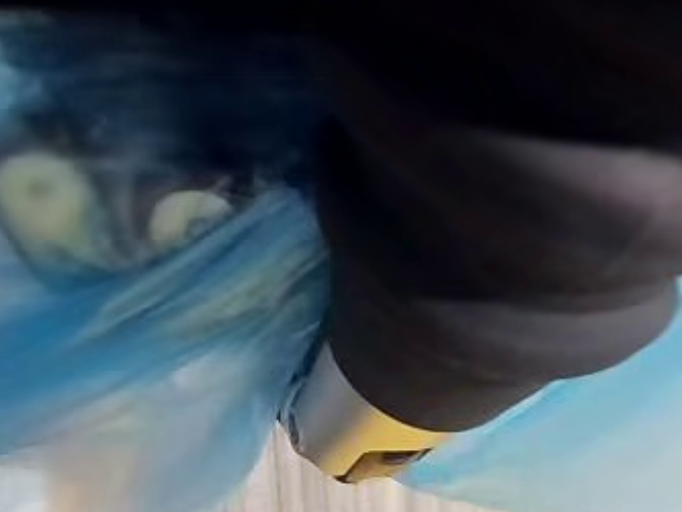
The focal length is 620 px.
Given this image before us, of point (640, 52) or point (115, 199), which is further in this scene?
point (115, 199)

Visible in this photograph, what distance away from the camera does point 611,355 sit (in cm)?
7.8

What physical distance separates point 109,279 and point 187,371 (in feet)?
0.081

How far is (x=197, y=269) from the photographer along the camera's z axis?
0.109 meters

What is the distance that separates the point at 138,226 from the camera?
4.19 inches

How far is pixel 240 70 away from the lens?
101mm

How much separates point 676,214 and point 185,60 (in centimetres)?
7.3

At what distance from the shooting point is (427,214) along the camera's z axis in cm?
6.7

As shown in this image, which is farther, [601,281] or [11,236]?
[11,236]

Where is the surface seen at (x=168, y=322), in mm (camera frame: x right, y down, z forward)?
(-32, 12, 114)

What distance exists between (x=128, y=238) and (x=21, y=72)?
0.093 feet

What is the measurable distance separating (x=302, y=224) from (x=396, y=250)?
0.121 feet

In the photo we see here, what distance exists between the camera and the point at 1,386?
114 mm

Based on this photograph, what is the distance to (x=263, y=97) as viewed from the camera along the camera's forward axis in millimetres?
102

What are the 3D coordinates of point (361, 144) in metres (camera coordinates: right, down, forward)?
(0.002, -0.012, 0.070)

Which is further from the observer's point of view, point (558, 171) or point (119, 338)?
point (119, 338)

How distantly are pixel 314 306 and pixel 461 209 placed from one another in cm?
5.8

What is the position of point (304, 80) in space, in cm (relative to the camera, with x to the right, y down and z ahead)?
(-0.6, -2.7, 10.3)

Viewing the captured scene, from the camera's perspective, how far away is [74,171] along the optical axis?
105mm

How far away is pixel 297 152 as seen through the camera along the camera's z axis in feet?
0.341

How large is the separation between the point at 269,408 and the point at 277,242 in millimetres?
43
